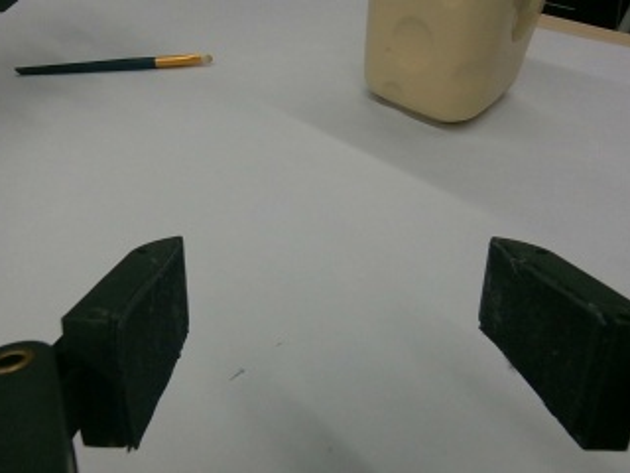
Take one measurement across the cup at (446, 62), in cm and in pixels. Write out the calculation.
True size ≈ 9.7 cm
Opposite edges: (365, 62), (522, 62)
Size in the image = 522 - 365 = 157 px
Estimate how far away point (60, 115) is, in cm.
29.0
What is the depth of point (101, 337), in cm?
6.4
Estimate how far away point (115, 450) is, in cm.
14.0
